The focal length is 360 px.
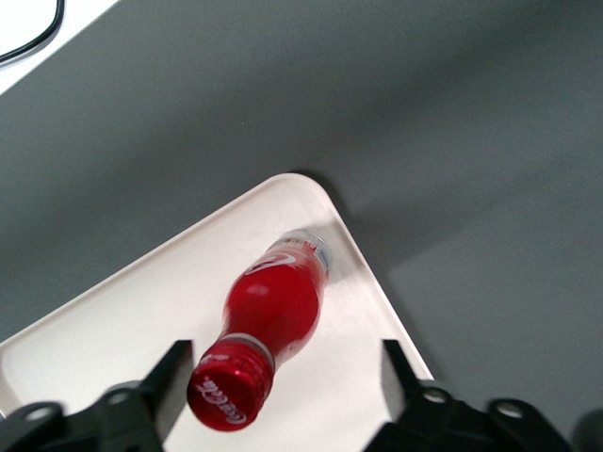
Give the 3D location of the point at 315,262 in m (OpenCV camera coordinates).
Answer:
(0.006, 0.024, 0.239)

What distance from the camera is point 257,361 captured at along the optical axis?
0.130m

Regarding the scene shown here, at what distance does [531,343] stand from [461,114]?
0.192 metres

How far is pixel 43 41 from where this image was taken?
29.4 centimetres

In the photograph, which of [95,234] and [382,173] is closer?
[382,173]

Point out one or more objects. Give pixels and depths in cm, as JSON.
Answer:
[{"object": "coke bottle", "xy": [273, 315], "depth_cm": 16.2}, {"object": "tray", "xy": [123, 321], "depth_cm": 32.0}]

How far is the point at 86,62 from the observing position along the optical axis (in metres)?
0.289

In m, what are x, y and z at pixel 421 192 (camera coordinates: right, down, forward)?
(0.089, -0.026, 0.281)

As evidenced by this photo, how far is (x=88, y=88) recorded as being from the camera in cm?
29.2

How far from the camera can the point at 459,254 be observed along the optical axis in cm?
28.5

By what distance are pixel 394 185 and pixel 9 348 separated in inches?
14.92

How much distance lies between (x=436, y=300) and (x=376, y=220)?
0.082m

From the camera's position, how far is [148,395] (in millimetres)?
107

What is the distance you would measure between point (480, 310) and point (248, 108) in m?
0.245

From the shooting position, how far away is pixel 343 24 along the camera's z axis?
0.877ft

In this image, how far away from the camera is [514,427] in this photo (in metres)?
0.085

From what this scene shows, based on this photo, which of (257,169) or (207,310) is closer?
(257,169)

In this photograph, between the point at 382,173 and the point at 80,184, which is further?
the point at 80,184
